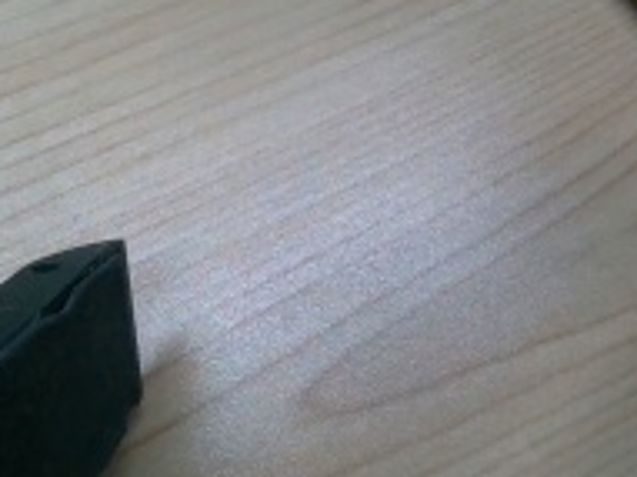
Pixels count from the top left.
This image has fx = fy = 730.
1. Guess how far point (101, 308) is from the lens. I need it in cm.
~8.6 centimetres.
2. Find the depth of point (95, 81). I need it in cm.
~14.3 centimetres.
3. Under 8 centimetres from the camera, point (555, 285)? Yes or no?
No.
4. Compared with point (498, 105), is point (158, 438) closer to the camera? Yes or no?
Yes.
5. i need the depth for point (151, 435)
I need it in cm.
~11.2 centimetres.
6. Where along the depth axis is point (268, 118), counting from the camera in cm?
~13.7 centimetres.
7. Calculate the distance from point (95, 81) to point (151, 435). I need it in cm.
~7.0 centimetres.
8. I'd like to know the distance between point (498, 105) and point (101, 308). I need it in cm.
~8.5 centimetres.
